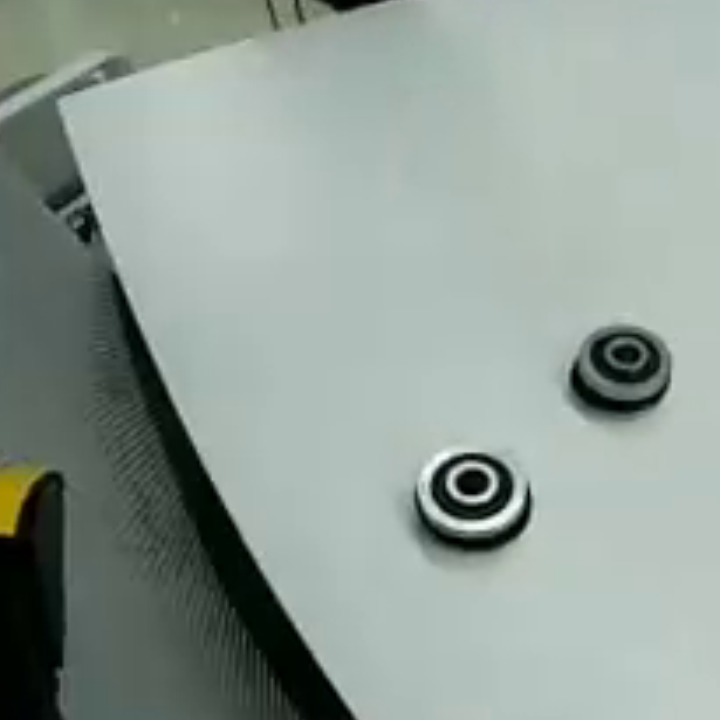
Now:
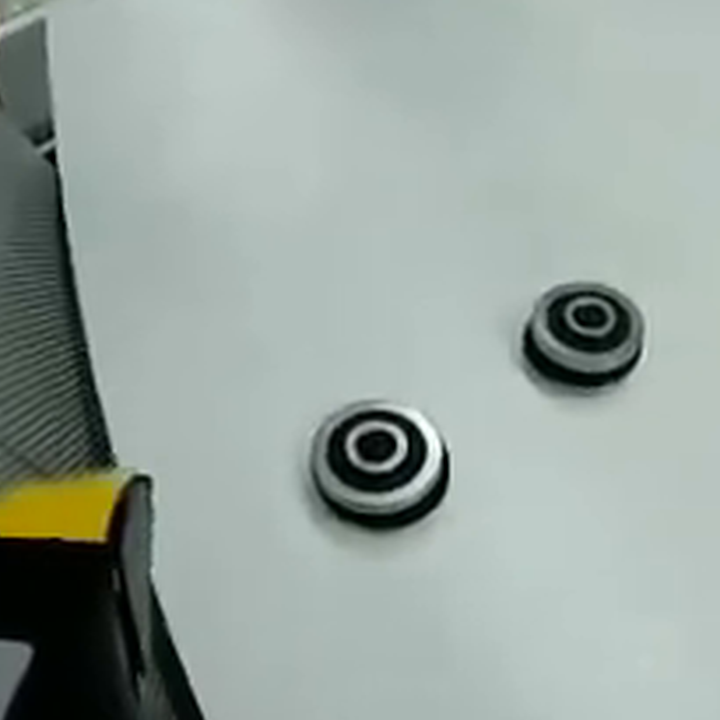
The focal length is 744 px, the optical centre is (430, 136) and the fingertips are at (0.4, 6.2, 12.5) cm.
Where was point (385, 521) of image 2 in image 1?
[484, 544]
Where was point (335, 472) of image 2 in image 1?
[439, 507]
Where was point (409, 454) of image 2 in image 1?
[499, 487]
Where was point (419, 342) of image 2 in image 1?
[482, 389]
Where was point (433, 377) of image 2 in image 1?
[500, 418]
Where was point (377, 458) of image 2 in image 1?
[473, 492]
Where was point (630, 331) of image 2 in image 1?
[660, 363]
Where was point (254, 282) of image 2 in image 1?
[325, 346]
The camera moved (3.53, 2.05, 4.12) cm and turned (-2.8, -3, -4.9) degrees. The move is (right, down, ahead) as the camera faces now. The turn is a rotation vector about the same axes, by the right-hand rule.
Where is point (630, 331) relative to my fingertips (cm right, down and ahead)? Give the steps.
Match in image 1: (660, 363)
Lens distortion: too large to triangulate
Depth ≈ 25.8 cm
Right of the camera ≈ 7.3 cm
Down from the camera ≈ 7.1 cm
Offset = (right, down, depth) − fingertips = (7.3, 7.1, 25.8) − (0.4, 6.2, 12.5) = (6.9, 0.9, 13.3) cm
Between the fingers? no
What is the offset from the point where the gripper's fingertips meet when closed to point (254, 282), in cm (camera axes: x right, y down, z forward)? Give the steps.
Match in image 1: (325, 346)
Lens distortion: small
With the camera's turn undone = (325, 346) rotated by (2.8, 3, 4.9) degrees = (350, 298)
Parallax in x = 350 − 254 = 96 px
Pixels from centre = 350 − 430 = -80 px
Depth = (focal length × move right − pixels from centre × move ahead) ÷ parallax = (744 × 3.53 − (-80) × 4.12) ÷ 96 = (2626.32 − (-329.6)) ÷ 96 = 2955.92 ÷ 96 = 30.8 cm
Right of the camera ≈ -7.5 cm
Down from the camera ≈ 6.3 cm
Offset = (right, down, depth) − fingertips = (-7.5, 6.3, 30.8) − (0.4, 6.2, 12.5) = (-7.9, 0.1, 18.3) cm
Between the fingers? no
